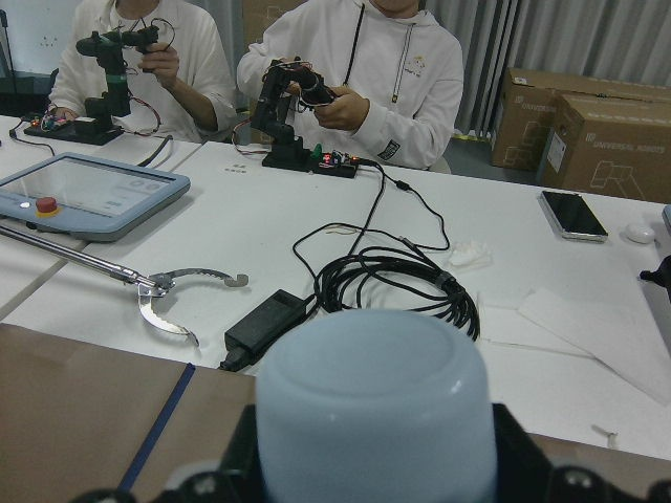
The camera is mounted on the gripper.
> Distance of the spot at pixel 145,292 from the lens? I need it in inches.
25.5 inches or so.
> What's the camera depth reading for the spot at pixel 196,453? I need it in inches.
Maybe 15.8 inches.
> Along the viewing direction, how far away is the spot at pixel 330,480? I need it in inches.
4.0 inches.
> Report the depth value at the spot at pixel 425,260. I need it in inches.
Looks like 29.1 inches.
